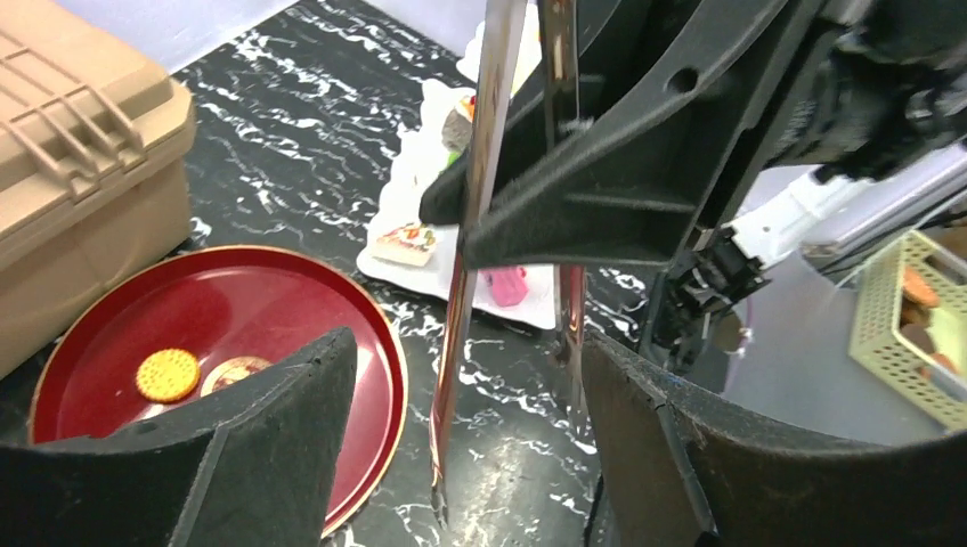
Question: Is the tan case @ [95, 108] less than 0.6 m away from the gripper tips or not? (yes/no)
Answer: yes

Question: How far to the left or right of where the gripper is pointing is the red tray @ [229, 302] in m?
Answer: left 0.247 m

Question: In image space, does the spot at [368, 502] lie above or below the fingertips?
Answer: below

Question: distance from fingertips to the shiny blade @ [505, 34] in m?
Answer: about 0.083 m

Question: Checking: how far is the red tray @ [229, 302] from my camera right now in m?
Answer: about 0.501 m

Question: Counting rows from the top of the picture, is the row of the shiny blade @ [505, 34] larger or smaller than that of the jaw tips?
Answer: smaller

